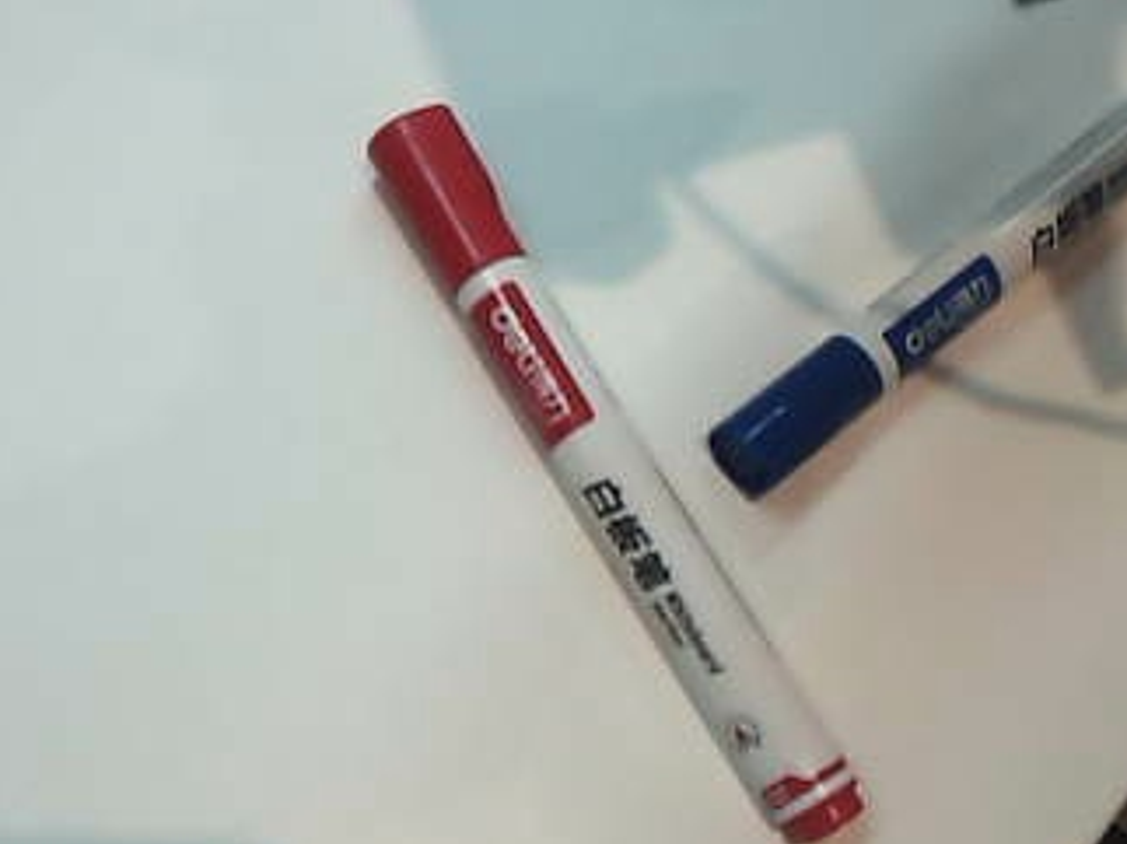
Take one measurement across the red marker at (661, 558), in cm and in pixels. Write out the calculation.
True size ≈ 14.3 cm
Edges: (397, 121), (829, 834)
Size in the image = sqrt((829 - 397)^2 + (834 - 121)^2) = 834 px
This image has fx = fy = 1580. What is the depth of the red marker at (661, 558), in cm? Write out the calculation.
Depth = focal length * true size / size in the image = 1580 * 14.3 / 834 = 27.1 cm
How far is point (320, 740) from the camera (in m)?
0.257
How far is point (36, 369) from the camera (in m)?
0.261
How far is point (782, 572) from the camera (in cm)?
28.5
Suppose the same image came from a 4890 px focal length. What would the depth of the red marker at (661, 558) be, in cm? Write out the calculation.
Depth = focal length * true size / size in the image = 4890 * 14.3 / 834 = 83.8 cm
